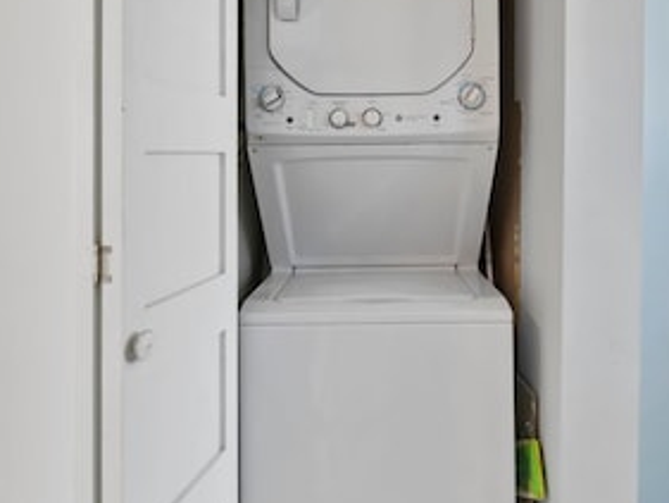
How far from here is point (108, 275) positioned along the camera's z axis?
1.20m

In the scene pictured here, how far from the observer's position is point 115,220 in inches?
46.9

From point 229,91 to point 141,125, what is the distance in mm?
471

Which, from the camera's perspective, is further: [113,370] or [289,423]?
[289,423]

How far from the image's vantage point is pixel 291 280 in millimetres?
2165

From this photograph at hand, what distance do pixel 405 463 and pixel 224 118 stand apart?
2.92 ft

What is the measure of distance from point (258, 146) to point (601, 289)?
0.93 metres

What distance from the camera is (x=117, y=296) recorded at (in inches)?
47.4

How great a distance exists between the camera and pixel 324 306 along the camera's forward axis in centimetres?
185

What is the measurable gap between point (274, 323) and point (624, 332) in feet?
2.60

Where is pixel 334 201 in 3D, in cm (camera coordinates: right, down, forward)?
(0, -14, 212)

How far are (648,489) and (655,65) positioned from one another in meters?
1.22

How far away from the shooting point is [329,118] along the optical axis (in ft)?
6.46

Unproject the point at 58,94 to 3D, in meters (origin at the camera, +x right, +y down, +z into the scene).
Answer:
(-0.41, -0.24, 1.16)

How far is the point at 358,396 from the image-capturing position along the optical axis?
1.84 meters

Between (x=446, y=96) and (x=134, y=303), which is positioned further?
(x=446, y=96)

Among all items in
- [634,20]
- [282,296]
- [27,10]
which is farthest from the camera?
[282,296]

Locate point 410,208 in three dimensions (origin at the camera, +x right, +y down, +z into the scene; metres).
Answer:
(0.21, -0.12, 2.13)

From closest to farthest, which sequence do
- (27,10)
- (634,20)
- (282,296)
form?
(27,10) → (634,20) → (282,296)

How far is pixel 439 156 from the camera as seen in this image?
2.02 m

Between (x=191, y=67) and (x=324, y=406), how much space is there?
84cm

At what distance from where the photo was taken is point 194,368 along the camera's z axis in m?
1.53

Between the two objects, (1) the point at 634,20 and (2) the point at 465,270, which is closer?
(1) the point at 634,20
